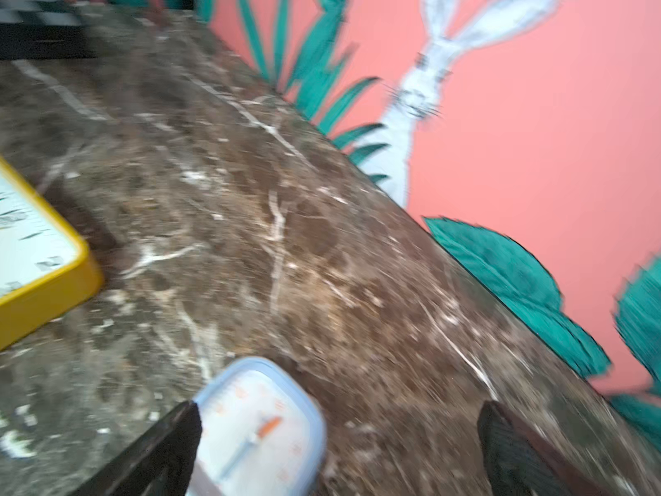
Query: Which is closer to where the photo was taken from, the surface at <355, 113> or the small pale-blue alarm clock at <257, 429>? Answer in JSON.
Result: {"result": "small pale-blue alarm clock at <257, 429>"}
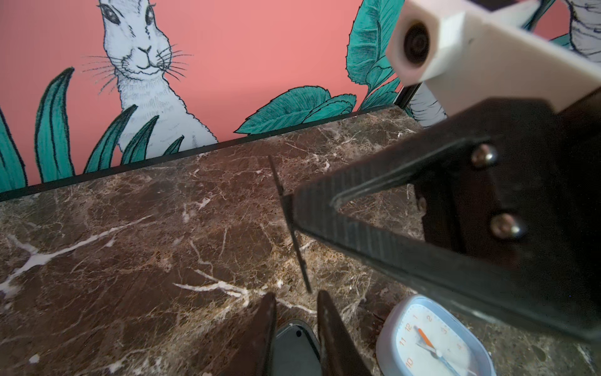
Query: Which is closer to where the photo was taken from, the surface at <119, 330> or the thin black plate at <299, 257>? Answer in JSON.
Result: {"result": "surface at <119, 330>"}
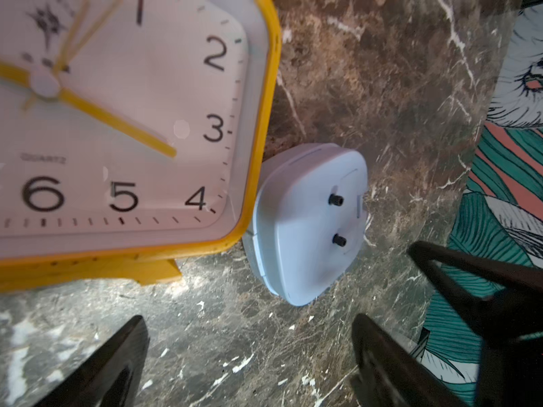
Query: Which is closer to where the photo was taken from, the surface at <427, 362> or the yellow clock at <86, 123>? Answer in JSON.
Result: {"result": "yellow clock at <86, 123>"}
